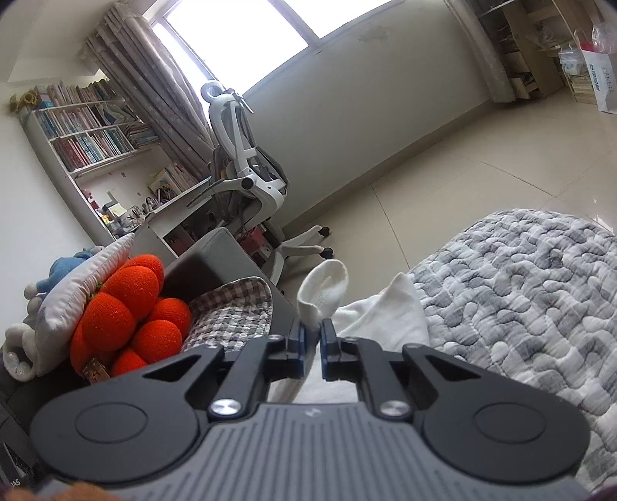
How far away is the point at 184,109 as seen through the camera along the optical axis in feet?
5.637

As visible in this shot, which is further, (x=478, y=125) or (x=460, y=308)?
(x=478, y=125)

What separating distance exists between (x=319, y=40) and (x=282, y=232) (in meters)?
1.468

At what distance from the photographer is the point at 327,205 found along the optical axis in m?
2.132

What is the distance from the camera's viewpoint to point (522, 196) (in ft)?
2.713

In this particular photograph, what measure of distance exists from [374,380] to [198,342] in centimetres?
58.2

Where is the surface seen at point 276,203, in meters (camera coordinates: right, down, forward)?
(-0.151, -0.239, 1.284)

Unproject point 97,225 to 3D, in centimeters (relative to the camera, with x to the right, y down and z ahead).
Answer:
(-107.1, -15.5, 115.0)

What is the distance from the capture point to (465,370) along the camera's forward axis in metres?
0.068

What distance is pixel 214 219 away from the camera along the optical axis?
6.366 ft

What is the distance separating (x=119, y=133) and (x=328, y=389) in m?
2.075

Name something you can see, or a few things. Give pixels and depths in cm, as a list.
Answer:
- white office chair (247, 170): 125.4 cm
- tiled floor (463, 174): 125.0 cm

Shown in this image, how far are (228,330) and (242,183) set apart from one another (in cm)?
81.4

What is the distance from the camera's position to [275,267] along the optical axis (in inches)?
60.24

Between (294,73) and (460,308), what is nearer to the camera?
(460,308)

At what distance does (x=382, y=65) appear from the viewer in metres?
1.635

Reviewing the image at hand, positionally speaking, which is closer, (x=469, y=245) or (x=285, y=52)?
(x=469, y=245)

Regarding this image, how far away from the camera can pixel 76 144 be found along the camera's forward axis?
1.137 meters
